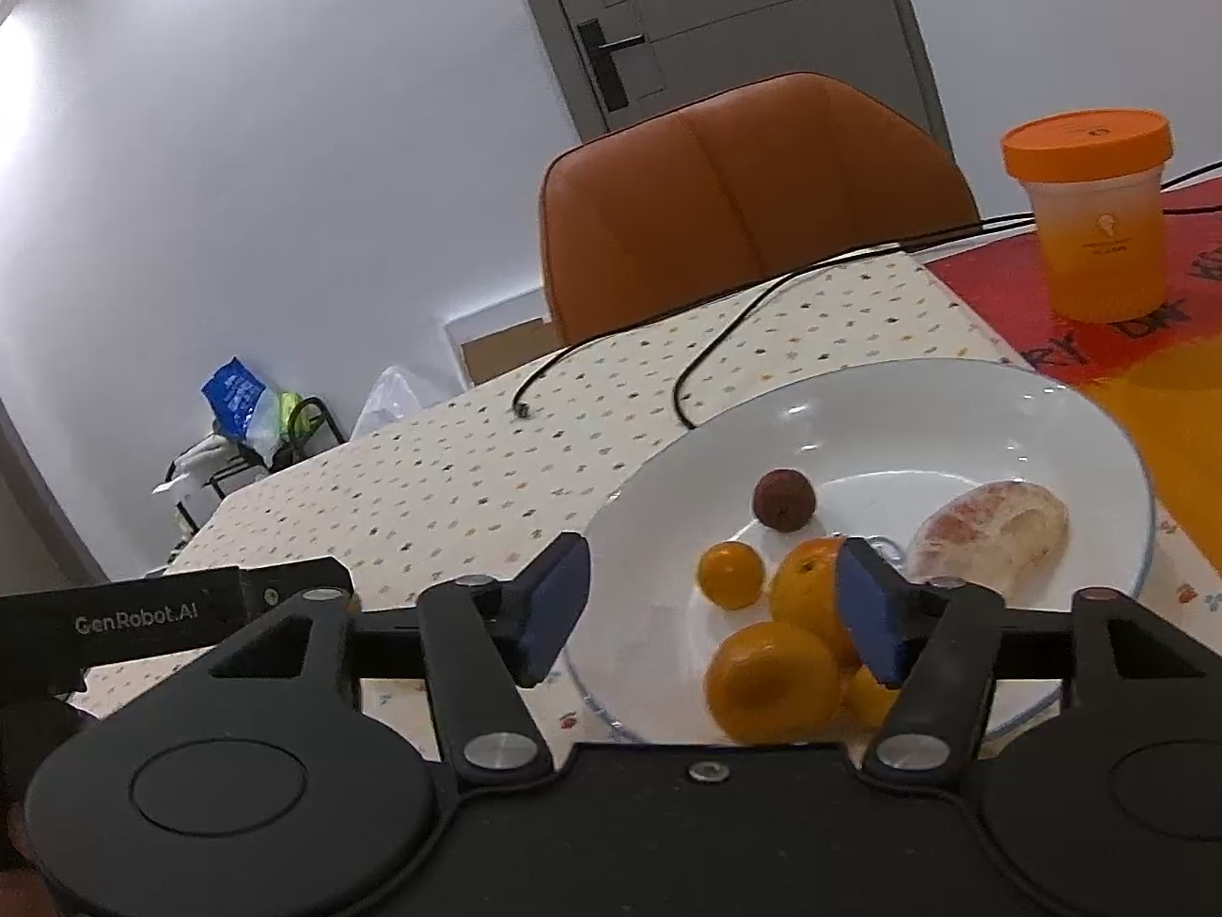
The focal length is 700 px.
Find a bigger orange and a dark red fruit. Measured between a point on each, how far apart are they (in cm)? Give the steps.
Bigger orange: at (770, 683), depth ≈ 16.9 cm
Dark red fruit: at (785, 497), depth ≈ 27.1 cm
Offset across the image ≈ 3.5 cm
Depth offset = 27.1 − 16.9 = 10.2 cm
Total distance = √(offset across the image² + depth offset²) = √(3.5² + 10.2²) = 10.8 cm
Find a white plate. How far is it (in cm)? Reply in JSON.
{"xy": [889, 441], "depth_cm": 29.6}
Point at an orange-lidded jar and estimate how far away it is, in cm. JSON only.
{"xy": [1088, 169], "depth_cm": 30.6}
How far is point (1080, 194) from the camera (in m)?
0.320
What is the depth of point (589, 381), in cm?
51.3
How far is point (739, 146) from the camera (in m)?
0.733
